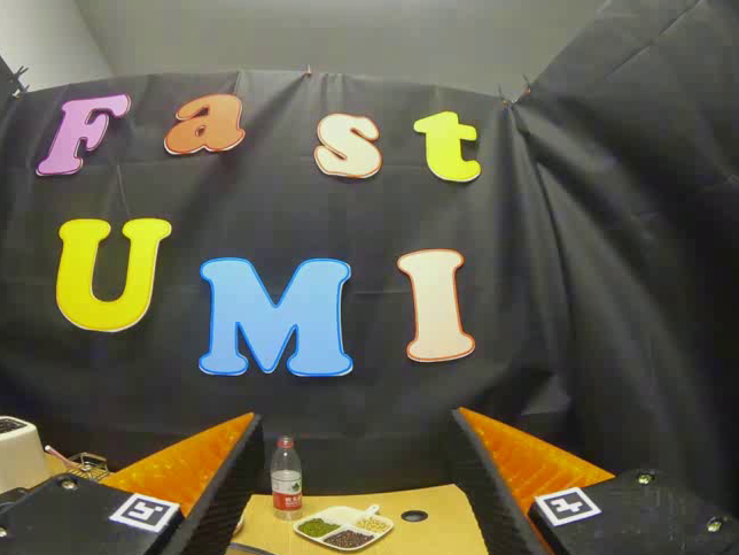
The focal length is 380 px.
- What distance separates the spot at (x=477, y=278) from the camera? In metres, please.
- About 0.90 m.
- What is the depth value of the spot at (x=554, y=272)? In metres, please.
- About 0.86 m.
- Can you tell if the spot at (x=303, y=52) is closer to the camera than the spot at (x=409, y=397)?
- No.
- Tell me the distance from the viewpoint to the spot at (x=449, y=78). In metres, please.
- About 2.26 m.
- Please give distance of the spot at (x=452, y=64) from the spot at (x=449, y=78). In metres, please.
- About 0.13 m.
